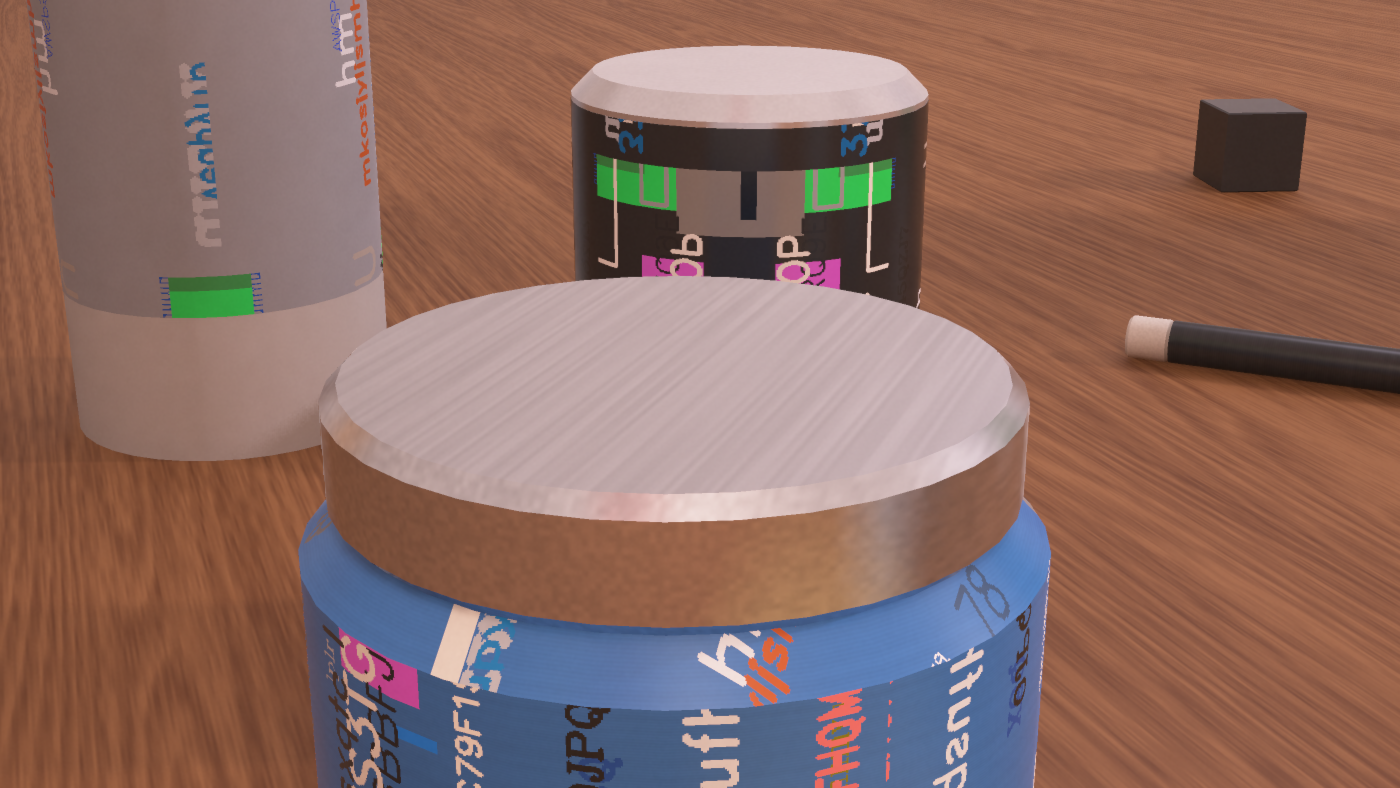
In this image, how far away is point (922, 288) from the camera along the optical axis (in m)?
0.63

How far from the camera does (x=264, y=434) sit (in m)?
0.47

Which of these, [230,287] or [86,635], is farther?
[230,287]

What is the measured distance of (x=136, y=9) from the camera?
1.402 feet

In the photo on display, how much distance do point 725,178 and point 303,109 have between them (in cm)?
19.1

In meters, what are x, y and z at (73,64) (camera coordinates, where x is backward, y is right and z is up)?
(-0.438, -0.158, 0.083)

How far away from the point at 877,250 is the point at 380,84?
78.6 cm

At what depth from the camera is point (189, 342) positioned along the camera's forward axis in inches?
17.95

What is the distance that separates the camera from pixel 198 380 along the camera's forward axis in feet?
1.51

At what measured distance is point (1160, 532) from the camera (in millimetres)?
423

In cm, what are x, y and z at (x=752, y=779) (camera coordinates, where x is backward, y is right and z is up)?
(-16.9, 0.5, -3.7)

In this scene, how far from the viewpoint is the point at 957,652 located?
17.7 centimetres

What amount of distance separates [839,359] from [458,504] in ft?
0.18

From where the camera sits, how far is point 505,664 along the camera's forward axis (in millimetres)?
170

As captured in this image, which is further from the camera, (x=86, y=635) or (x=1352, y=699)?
(x=86, y=635)

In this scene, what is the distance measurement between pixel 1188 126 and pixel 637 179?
0.68 m

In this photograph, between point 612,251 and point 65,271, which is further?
point 65,271
